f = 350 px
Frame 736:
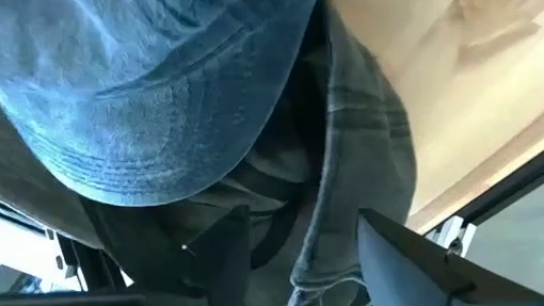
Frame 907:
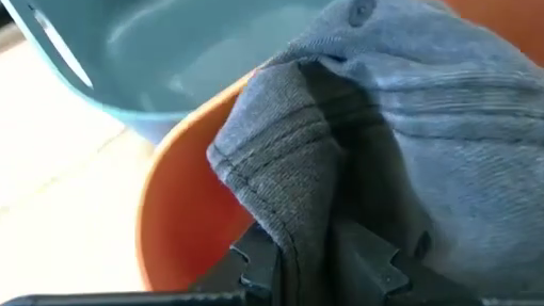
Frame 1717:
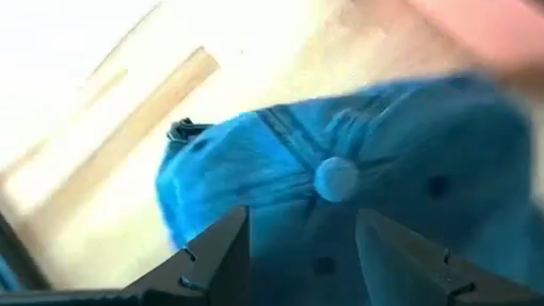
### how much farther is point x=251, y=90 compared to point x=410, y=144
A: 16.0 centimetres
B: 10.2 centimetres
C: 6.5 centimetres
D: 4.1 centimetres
B

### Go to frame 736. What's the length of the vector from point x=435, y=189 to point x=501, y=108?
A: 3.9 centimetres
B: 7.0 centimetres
B

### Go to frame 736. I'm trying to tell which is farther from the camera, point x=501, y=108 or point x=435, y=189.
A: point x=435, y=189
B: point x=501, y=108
A

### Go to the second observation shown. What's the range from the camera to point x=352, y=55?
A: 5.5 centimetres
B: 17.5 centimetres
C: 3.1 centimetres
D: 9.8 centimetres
D

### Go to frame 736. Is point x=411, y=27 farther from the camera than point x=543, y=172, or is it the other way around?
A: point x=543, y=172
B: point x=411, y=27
A

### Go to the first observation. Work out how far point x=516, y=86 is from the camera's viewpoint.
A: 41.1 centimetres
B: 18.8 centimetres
B

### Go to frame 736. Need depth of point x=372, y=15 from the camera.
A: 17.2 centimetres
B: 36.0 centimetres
A

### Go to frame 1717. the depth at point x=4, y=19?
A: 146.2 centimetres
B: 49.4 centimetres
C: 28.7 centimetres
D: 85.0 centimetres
C

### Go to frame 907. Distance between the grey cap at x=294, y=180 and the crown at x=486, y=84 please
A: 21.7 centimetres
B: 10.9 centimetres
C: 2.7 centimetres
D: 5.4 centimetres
D

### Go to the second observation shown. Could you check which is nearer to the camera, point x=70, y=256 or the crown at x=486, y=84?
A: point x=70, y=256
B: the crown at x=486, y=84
B

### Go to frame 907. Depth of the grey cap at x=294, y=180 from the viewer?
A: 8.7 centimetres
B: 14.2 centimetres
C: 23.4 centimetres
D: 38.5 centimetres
A

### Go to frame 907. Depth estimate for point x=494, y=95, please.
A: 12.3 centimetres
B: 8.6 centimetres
B

